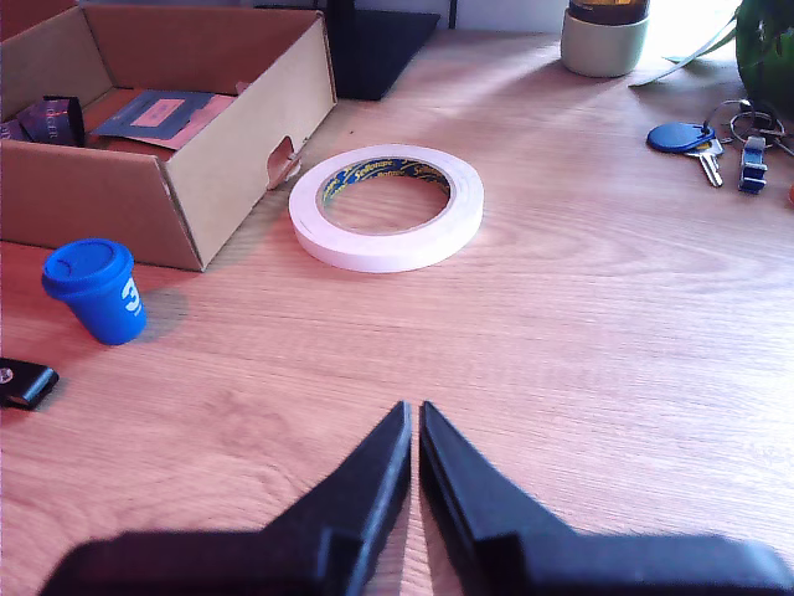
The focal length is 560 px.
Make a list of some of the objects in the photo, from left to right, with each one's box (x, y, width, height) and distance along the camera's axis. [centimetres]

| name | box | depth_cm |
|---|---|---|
| cardboard box | [0, 5, 336, 266] | 27.3 |
| black plastic part | [0, 358, 60, 52] | 23.7 |
| blue plastic cup | [42, 238, 104, 107] | 23.7 |
| dark blue card | [93, 91, 120, 49] | 42.8 |
| white tape roll | [289, 144, 195, 129] | 29.4 |
| black plastic part | [326, 0, 114, 101] | 49.0 |
| bunch of keys | [648, 123, 75, 64] | 36.3 |

